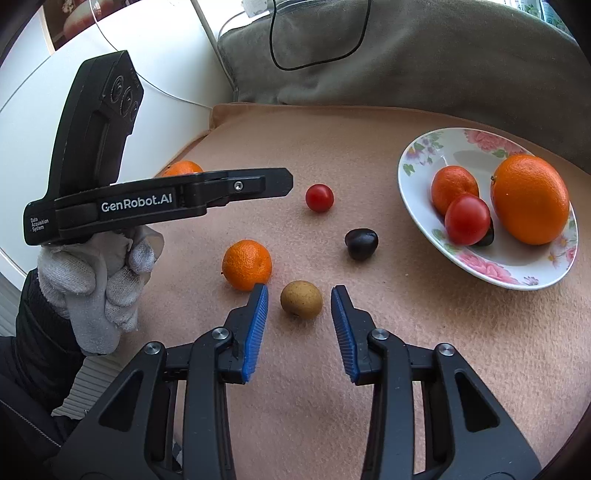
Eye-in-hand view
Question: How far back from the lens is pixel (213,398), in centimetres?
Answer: 4.7 cm

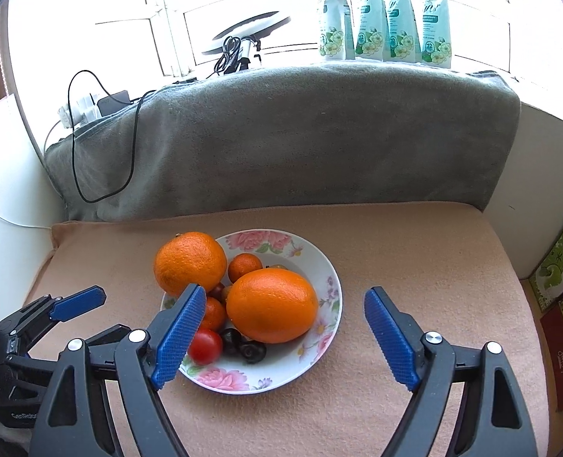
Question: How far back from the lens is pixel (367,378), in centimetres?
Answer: 16.3 cm

